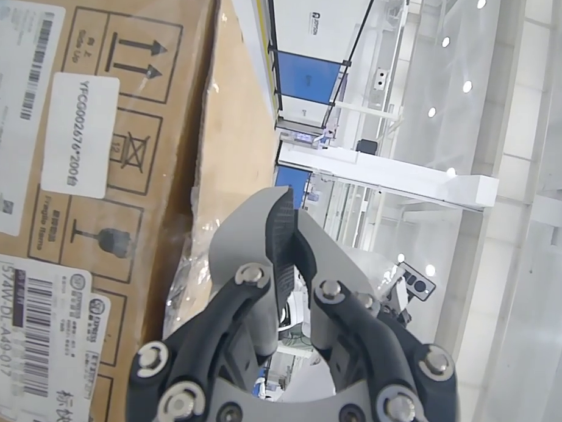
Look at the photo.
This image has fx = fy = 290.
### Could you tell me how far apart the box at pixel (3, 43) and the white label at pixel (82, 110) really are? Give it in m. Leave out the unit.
0.048

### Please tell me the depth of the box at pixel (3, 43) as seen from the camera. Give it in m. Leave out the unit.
0.113

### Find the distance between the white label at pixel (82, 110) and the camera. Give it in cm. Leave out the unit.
11.3

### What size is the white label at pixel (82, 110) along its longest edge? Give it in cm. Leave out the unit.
4.8

